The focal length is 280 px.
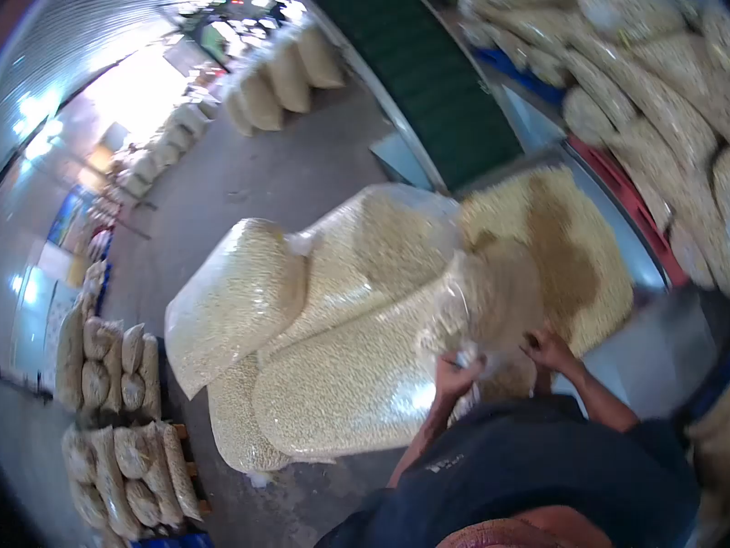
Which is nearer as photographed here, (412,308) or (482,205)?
(412,308)

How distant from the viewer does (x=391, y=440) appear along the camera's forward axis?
809 mm

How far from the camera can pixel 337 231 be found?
111.5 centimetres

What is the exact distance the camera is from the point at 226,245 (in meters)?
1.01

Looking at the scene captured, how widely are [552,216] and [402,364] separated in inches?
54.42

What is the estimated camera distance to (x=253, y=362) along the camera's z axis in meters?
1.20

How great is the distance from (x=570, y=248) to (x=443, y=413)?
143.8 cm

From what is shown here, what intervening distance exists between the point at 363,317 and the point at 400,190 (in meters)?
0.63

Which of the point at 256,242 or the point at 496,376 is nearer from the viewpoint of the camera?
the point at 496,376

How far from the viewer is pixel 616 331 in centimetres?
103.2

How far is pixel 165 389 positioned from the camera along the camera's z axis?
2550 millimetres

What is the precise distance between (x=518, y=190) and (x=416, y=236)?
2.984 feet

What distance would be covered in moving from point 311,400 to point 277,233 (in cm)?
61.5

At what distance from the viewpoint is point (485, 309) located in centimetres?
67.4

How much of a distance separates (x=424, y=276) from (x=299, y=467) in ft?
4.97

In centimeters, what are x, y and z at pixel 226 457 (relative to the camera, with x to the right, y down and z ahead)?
(-72.5, 93.2, 108.3)

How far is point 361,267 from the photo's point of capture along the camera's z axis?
40.98 inches

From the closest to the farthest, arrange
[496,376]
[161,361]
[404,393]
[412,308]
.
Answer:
[496,376], [404,393], [412,308], [161,361]

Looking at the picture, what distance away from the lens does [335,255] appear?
1082 millimetres

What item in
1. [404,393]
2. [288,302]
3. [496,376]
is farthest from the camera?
[288,302]

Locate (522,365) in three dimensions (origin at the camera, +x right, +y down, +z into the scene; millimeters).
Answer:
(412, 244, 629)

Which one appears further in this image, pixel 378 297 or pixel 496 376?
pixel 378 297

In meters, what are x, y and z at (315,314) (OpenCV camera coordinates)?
(-0.190, 0.154, 1.067)
